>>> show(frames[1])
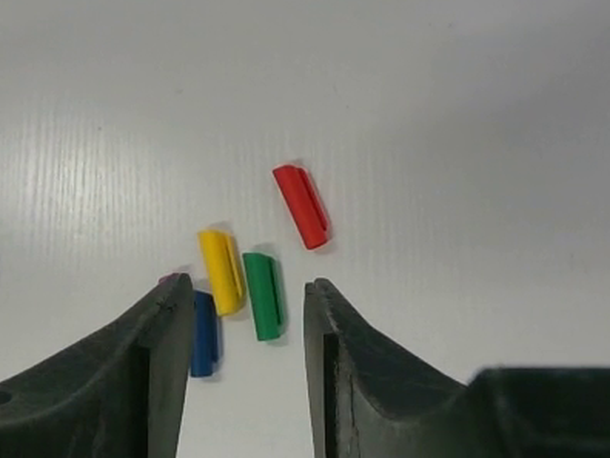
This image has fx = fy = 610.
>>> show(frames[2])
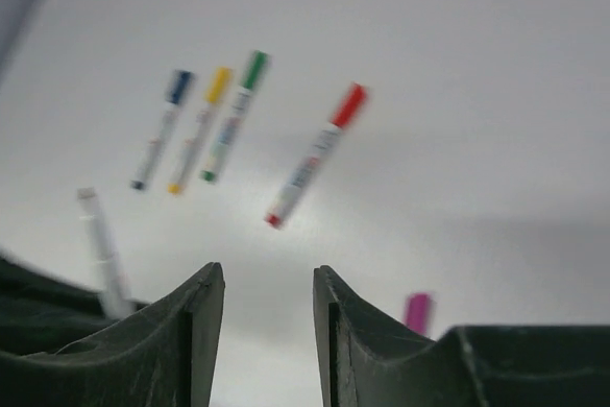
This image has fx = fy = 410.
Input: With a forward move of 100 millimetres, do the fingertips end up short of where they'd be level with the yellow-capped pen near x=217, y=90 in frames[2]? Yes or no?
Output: Yes.
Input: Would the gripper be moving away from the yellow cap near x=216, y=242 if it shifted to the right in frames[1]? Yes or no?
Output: Yes.
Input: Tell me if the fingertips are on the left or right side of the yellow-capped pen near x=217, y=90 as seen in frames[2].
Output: Right.
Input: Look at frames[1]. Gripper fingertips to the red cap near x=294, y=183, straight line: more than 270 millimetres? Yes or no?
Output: No.
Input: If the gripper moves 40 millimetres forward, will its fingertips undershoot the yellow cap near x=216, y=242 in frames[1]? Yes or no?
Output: Yes.
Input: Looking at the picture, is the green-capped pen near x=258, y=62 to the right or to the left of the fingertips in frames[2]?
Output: Left.
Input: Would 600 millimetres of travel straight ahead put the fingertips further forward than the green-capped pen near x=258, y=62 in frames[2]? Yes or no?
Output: Yes.
